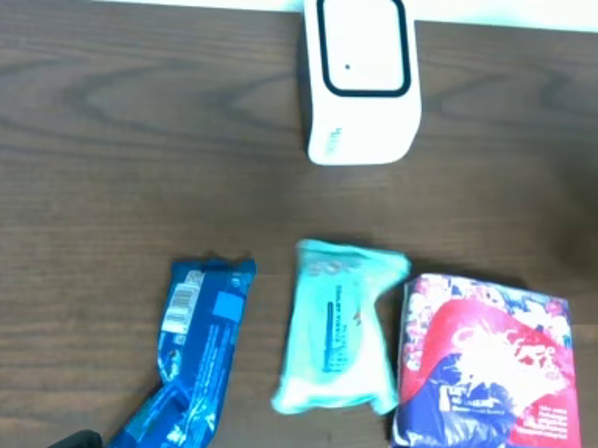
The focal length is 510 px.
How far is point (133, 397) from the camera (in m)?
0.342
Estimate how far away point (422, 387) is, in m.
0.333
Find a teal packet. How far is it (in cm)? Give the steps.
Position in the image: (336, 366)
Endpoints: (334, 406), (356, 247)
Size in the image = sqrt((356 - 334)^2 + (406 - 247)^2) = 161 px
Physical size: about 11.7 cm
Depth = focal length * physical size / size in the image = 510 * 11.7 / 161 = 37.1 cm
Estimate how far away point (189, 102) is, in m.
0.423
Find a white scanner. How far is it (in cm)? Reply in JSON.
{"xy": [361, 96], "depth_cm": 38.5}
